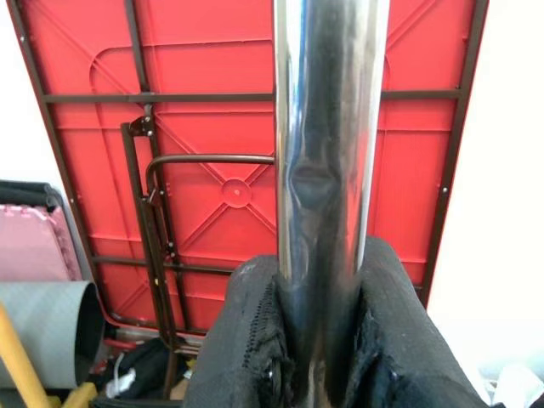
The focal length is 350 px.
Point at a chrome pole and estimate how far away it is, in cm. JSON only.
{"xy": [329, 40], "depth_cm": 6.0}
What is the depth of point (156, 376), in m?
1.011
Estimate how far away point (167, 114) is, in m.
0.728
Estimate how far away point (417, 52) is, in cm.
59.9
